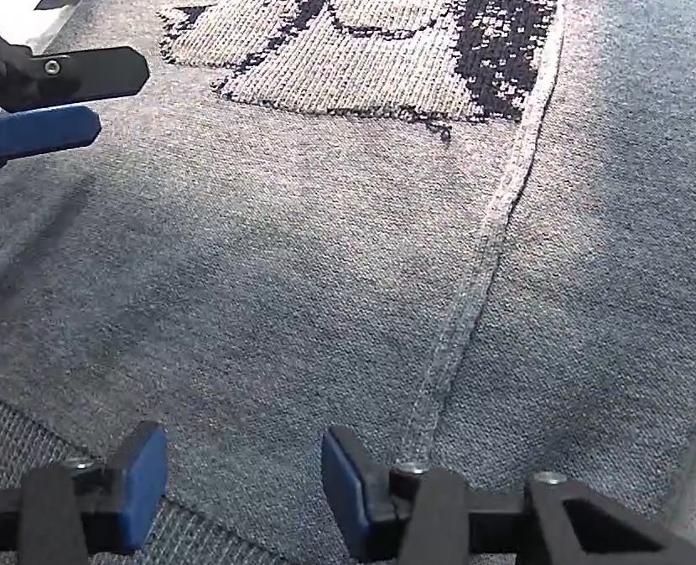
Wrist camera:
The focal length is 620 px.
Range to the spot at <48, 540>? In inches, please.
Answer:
Roughly 2.7 in
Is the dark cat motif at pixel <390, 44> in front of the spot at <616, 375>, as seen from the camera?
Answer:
Nope
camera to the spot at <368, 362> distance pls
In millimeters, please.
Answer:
Roughly 179 mm
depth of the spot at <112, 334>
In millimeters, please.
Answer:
Roughly 207 mm
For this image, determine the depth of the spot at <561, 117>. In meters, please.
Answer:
Roughly 0.205 m
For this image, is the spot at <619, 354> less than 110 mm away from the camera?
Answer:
Nope
